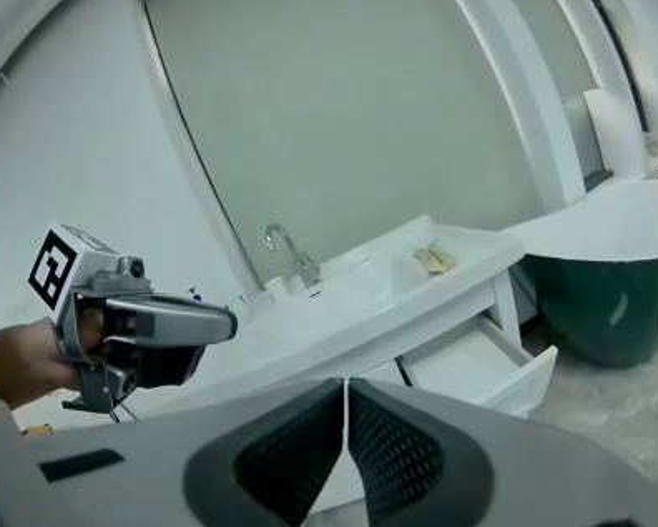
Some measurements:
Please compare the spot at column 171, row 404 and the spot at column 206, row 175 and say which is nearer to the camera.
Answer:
spot at column 171, row 404
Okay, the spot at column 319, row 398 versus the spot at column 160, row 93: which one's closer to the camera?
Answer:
spot at column 319, row 398
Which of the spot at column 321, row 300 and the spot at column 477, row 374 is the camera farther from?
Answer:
spot at column 321, row 300
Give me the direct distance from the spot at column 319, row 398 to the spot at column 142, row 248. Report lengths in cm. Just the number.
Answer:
112.7
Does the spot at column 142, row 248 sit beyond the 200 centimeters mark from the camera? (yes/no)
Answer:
no
